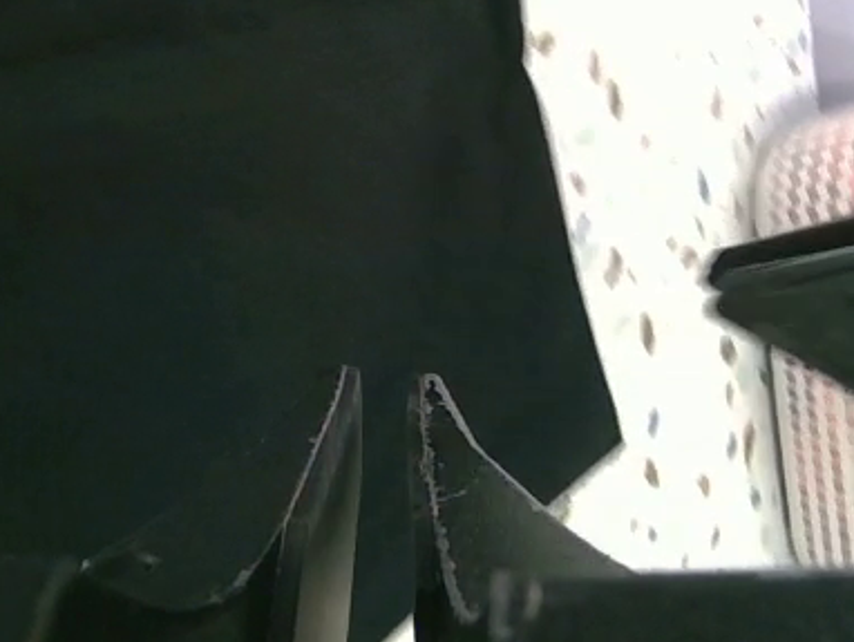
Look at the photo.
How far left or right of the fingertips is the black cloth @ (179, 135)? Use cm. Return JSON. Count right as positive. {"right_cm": -5.9}
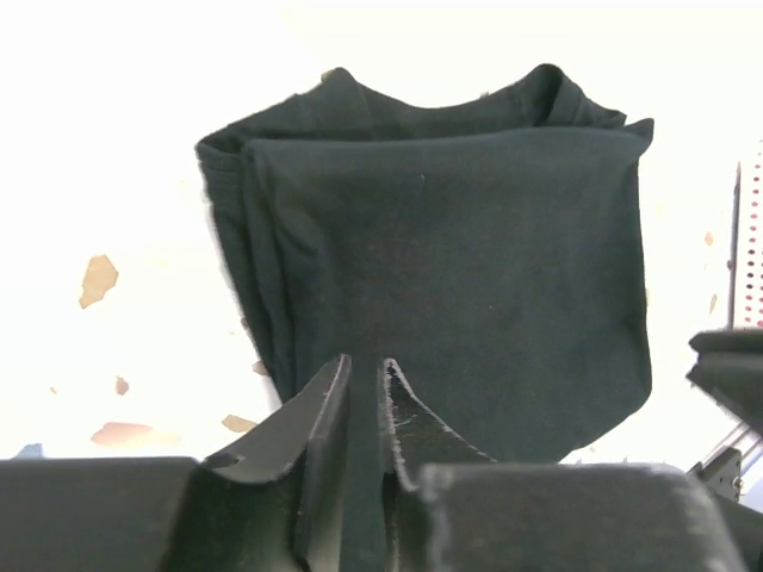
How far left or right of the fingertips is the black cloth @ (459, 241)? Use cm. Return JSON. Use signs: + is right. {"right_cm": 4.3}
